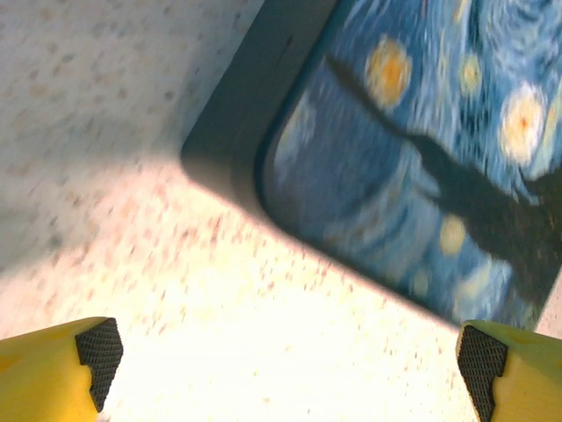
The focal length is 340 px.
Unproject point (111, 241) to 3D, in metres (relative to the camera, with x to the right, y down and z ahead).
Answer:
(-0.060, 0.011, 0.121)

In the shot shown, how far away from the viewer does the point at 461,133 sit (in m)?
0.09

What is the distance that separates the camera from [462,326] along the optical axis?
91 mm

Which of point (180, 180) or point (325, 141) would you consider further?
point (180, 180)

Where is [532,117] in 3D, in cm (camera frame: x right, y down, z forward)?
(7.3, -2.7, 9.8)

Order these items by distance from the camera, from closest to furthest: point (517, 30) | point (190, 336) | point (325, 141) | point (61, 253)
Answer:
point (325, 141), point (517, 30), point (61, 253), point (190, 336)

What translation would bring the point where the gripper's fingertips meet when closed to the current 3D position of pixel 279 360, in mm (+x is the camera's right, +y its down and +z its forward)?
(-2, 38, 71)

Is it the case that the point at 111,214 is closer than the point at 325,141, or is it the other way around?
the point at 325,141

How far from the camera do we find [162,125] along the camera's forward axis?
12.3 cm

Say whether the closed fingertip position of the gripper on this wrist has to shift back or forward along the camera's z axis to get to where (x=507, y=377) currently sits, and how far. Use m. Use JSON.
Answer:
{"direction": "back", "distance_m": 0.020}

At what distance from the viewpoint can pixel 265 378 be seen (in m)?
0.16

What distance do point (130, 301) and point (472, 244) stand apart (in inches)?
4.63

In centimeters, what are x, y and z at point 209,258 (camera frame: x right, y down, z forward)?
(-2.9, 2.0, 13.9)

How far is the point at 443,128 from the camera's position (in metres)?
0.08

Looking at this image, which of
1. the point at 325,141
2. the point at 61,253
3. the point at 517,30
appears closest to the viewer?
the point at 325,141

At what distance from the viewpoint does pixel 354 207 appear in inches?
2.88

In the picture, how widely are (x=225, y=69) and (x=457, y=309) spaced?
11.4 centimetres

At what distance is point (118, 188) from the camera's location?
11.9cm

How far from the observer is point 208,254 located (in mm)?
139

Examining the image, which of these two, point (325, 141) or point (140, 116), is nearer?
point (325, 141)

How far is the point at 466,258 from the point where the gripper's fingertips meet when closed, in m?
0.06

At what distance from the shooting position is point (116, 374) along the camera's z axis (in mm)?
129

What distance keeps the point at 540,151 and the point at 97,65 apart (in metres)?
0.14

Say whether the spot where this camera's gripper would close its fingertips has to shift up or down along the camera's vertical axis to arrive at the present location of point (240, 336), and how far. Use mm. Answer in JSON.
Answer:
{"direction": "down", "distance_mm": 22}

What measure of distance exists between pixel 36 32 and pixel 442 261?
13.5cm

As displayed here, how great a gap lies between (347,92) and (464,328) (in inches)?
2.67
